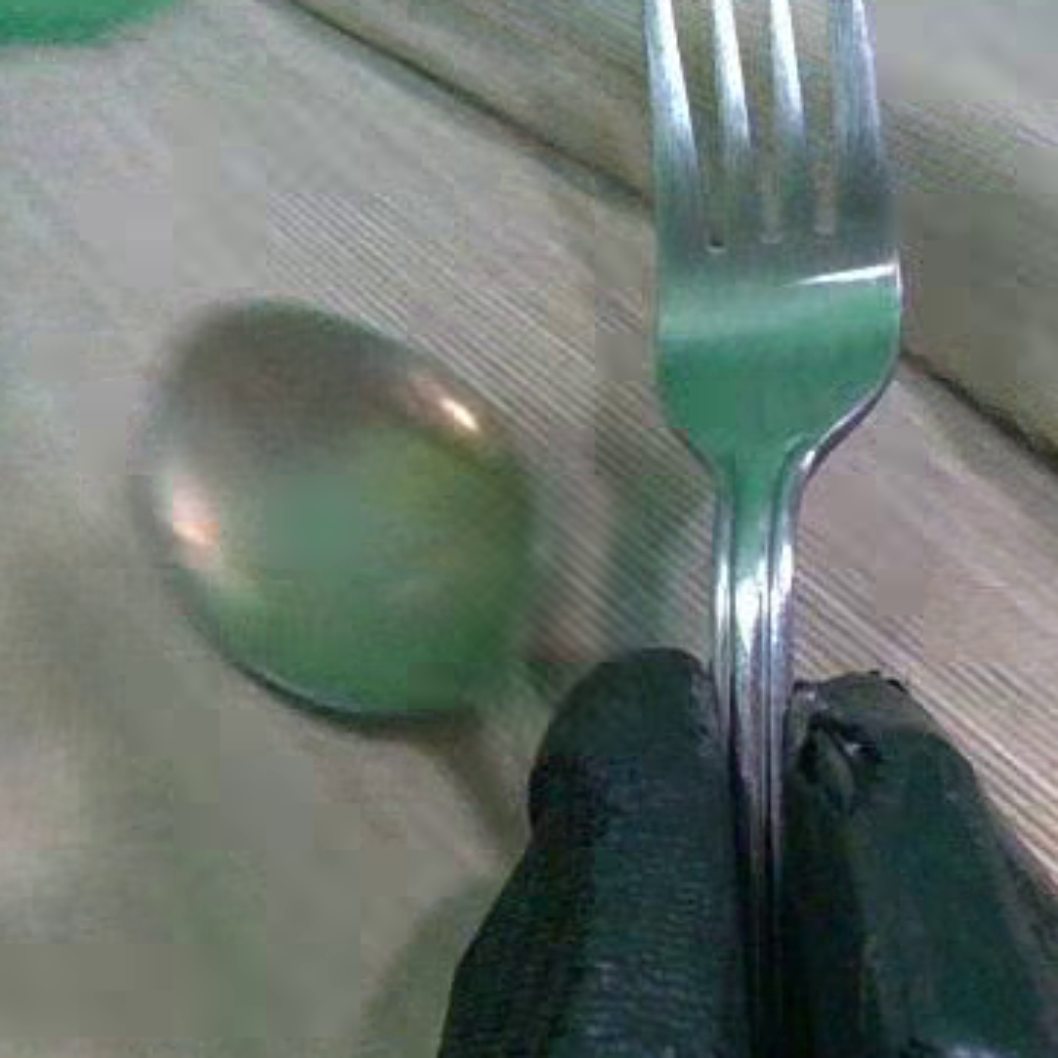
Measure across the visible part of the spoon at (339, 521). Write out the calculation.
Real size ≈ 4.8 cm
Edge pixels: (272, 686), (410, 350)
Apparent size = √((410 − 272)² + (686 − 350)²) = 363 px
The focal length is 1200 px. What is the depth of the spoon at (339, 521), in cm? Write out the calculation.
Depth = focal length × real size / apparent size = 1200 × 4.8 / 363 = 15.9 cm
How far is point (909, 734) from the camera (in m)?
0.082
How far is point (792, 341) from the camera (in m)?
0.112
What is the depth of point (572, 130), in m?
0.183
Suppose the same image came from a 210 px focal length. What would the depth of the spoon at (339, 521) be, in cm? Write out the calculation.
Depth = focal length × real size / apparent size = 210 × 4.8 / 363 = 2.8 cm
